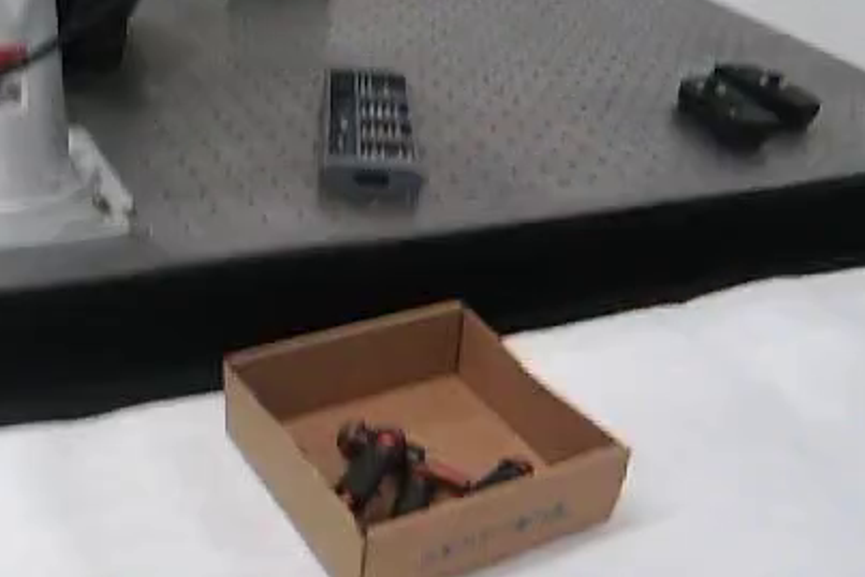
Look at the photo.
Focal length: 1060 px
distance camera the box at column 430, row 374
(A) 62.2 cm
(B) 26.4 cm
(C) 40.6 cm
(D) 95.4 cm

A

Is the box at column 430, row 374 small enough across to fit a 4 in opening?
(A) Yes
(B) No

B

